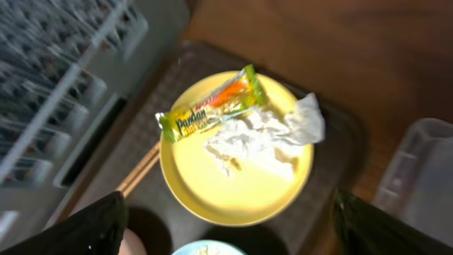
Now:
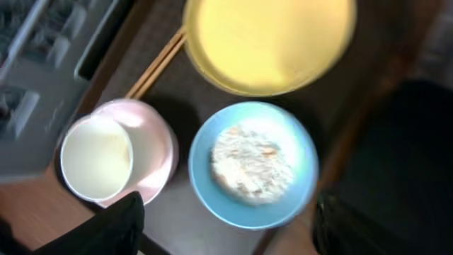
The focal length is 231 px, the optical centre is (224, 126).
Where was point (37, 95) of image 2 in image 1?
[14, 213]
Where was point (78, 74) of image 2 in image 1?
[61, 183]
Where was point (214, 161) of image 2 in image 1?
out of view
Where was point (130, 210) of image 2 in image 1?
on the gripper
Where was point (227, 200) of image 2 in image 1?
out of view
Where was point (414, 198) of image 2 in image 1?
out of view
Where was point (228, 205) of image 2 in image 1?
out of view
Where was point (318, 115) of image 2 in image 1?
[284, 243]
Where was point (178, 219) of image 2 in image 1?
out of view
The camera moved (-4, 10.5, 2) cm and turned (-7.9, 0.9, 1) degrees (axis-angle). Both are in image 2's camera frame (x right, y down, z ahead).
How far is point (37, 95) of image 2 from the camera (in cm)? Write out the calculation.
In image 1: (14, 213)
Lens distortion: small
Corrected for the turn = (14, 213) rotated by (7.9, -0.9, -1) degrees = (18, 183)
Parallax in y = 183 - 95 = 88 px
Pixels from centre = 183 - 126 = 57 px
Depth = (focal length · move down - pixels from centre · move ahead) / parallax = (231 · 10.5 - 57 · 2) / 88 = (2425.5 - 114) / 88 = 2311.5 / 88 = 26.3 cm
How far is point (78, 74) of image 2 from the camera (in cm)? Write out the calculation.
In image 1: (61, 183)
Lens distortion: small
Corrected for the turn = (61, 183) rotated by (7.9, -0.9, -1) degrees = (60, 153)
Parallax in y = 153 - 74 = 79 px
Pixels from centre = 153 - 126 = 27 px
Depth = (focal length · move down - pixels from centre · move ahead) / parallax = (231 · 10.5 - 27 · 2) / 79 = (2425.5 - 54) / 79 = 2371.5 / 79 = 30.0 cm
